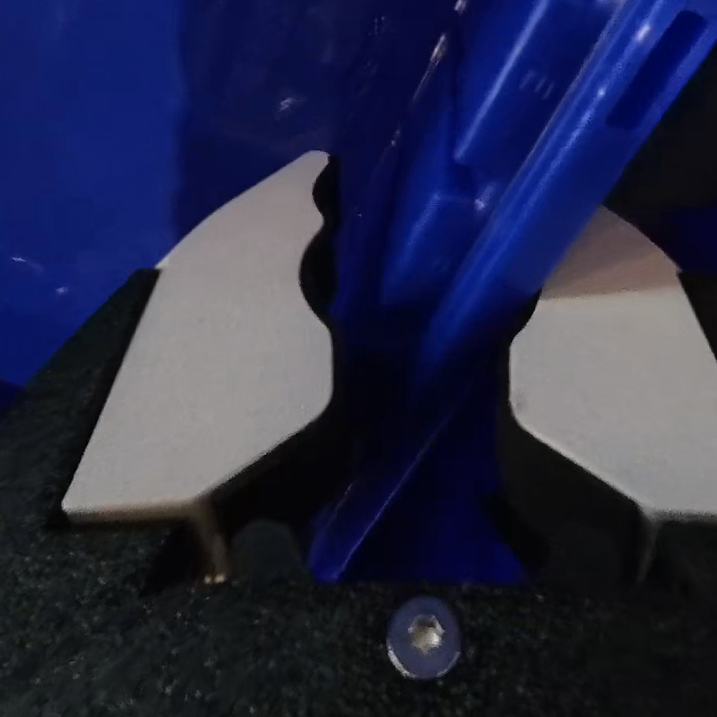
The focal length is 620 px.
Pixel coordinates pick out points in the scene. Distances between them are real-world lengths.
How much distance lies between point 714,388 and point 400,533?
0.127 meters

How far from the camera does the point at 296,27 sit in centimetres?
15.6

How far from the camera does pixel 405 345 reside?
10.4cm

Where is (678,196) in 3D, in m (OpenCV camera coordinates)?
(0.099, -0.049, 0.175)

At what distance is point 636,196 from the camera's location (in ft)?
0.582

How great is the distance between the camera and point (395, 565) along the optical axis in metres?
0.184

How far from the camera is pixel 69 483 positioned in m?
0.072

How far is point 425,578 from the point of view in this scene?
0.593 feet

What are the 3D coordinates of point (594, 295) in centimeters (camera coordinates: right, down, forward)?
(3.4, -0.9, 8.5)

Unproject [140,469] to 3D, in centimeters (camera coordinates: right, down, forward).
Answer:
(-2.2, 1.0, 7.2)

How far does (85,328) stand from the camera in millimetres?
88

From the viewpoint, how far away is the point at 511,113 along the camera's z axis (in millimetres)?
76

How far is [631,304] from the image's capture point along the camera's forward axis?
83 mm
